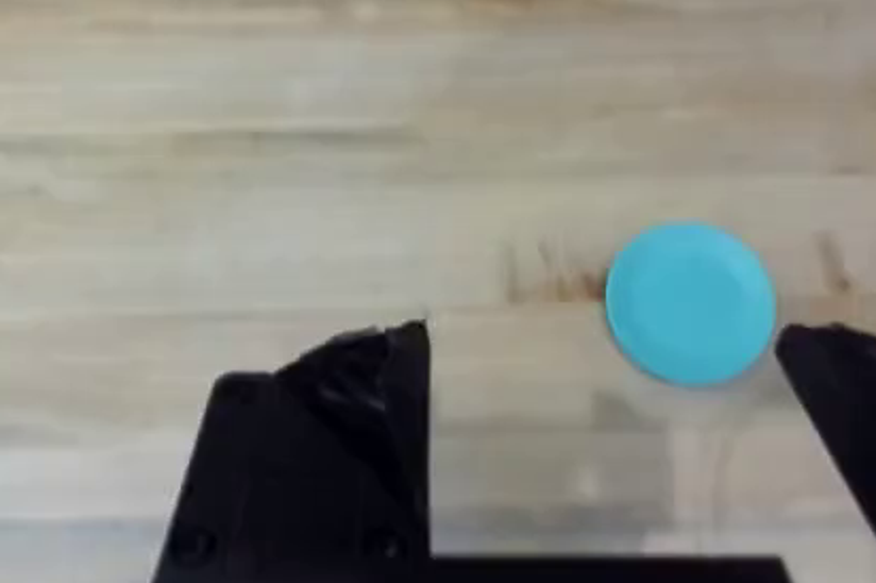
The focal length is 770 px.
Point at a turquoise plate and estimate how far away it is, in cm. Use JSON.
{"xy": [689, 303], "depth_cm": 53.1}
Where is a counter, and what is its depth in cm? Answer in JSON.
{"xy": [75, 320], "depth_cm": 53.9}
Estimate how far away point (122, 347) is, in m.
0.53
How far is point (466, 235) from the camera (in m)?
0.55
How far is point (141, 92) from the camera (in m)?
0.58
